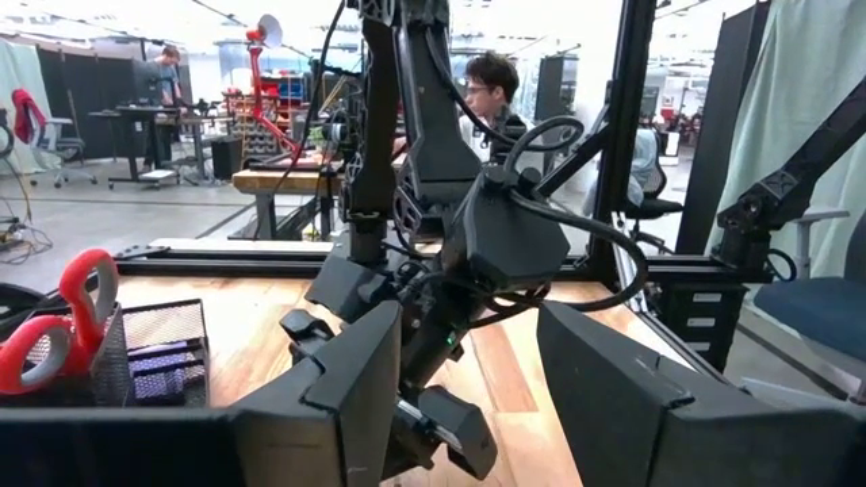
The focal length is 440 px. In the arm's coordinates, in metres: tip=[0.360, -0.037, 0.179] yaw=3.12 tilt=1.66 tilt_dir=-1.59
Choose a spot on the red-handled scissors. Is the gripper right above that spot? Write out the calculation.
Red-handled scissors: pixel (54, 318)
Going straight down, the gripper lands: below the image
Error right in the image: about -0.206 m
Error up in the image: about 0.106 m
Image right, in the arm's axes = (cos(yaw), sin(yaw)) = (cos(3.12), sin(3.12)) = (-1.000, 0.022)
Image up, in the arm's axes = (-sin(yaw), cos(yaw)) = (-0.022, -1.000)
Move = error right * image right + error up * image up = -0.206 * (-1.000, 0.022) + 0.106 * (-0.022, -1.000) = (0.204, -0.111) m
Goal = tip + move = (0.360, -0.037) + (0.204, -0.111) = (0.564, -0.148) m
Distance to move = sqrt(0.204^2 + (-0.111)^2) = 0.232 m
Lined up (within 0.02 m)? 0.232 >= 0.02, so no
